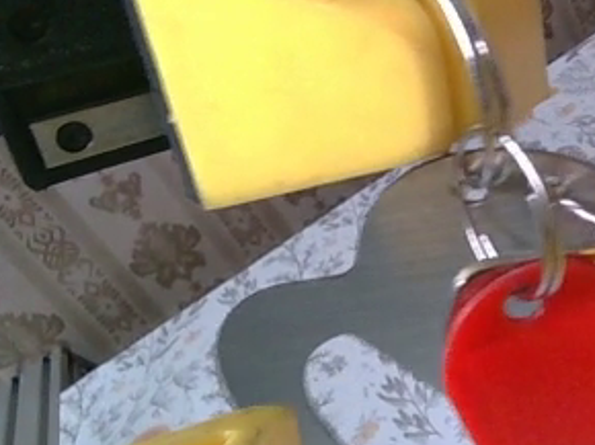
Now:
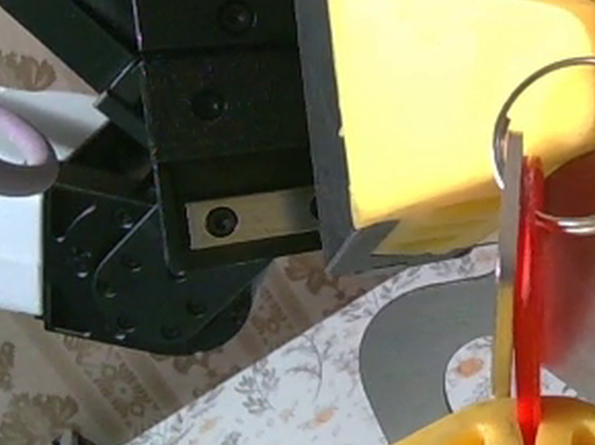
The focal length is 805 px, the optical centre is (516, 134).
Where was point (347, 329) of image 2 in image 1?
[326, 237]
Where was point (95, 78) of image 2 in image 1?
moved
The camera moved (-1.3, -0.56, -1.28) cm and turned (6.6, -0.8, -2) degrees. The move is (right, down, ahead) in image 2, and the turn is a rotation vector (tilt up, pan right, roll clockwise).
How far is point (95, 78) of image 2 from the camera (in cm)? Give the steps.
Same point in image 1: it moved, so can't triangulate
Depth by eye ≈ 22.9 cm
